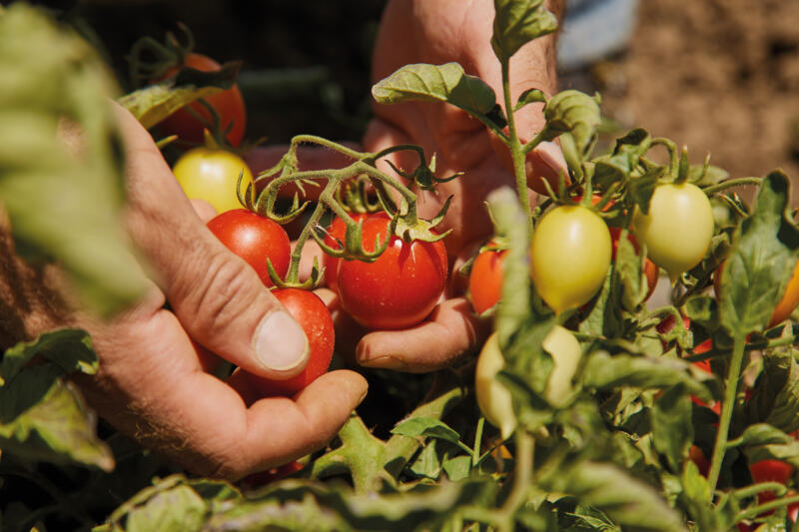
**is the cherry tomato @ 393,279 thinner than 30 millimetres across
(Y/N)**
N

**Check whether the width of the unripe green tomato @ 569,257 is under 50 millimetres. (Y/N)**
Y

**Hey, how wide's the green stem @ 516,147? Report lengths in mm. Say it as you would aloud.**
four millimetres

